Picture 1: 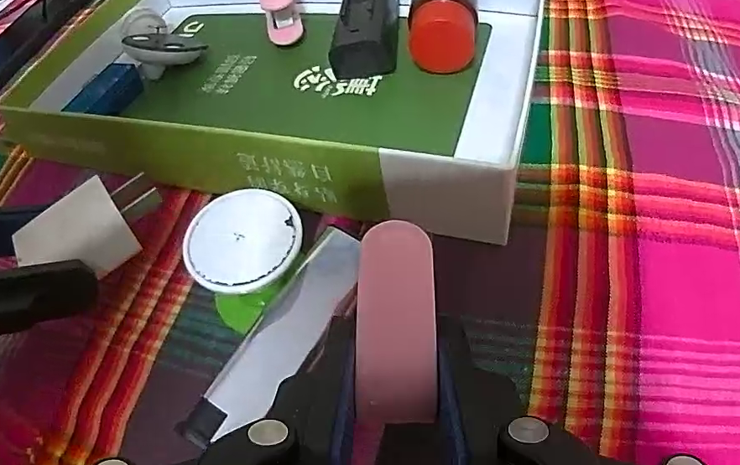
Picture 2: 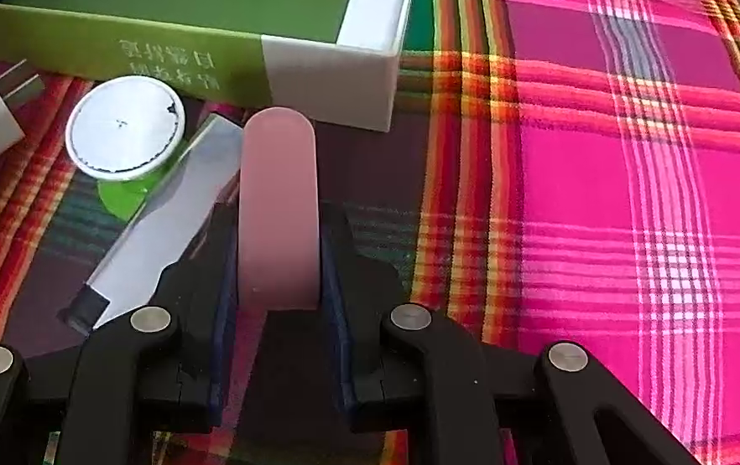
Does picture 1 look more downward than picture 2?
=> No.
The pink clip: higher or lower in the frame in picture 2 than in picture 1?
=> Higher.
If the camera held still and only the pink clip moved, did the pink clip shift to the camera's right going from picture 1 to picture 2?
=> No.
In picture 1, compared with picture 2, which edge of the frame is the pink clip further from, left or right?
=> Left.
